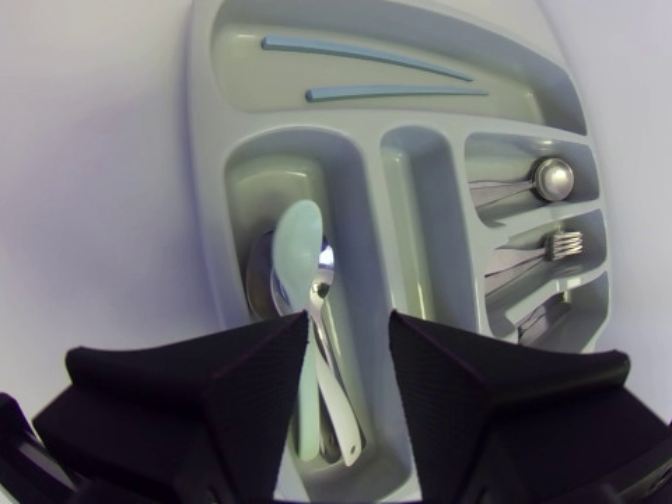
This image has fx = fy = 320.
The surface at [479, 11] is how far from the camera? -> Relative to the camera, the surface at [479, 11] sits at a depth of 9.8 in.
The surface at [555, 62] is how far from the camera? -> Relative to the camera, the surface at [555, 62] sits at a depth of 8.4 in.
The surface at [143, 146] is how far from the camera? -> Relative to the camera, the surface at [143, 146] sits at a depth of 4.8 in.
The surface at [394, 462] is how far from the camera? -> Relative to the camera, the surface at [394, 462] sits at a depth of 5.8 in.
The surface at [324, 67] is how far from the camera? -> Relative to the camera, the surface at [324, 67] sits at a depth of 6.4 in.
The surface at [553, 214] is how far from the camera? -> Relative to the camera, the surface at [553, 214] sits at a depth of 9.0 in.
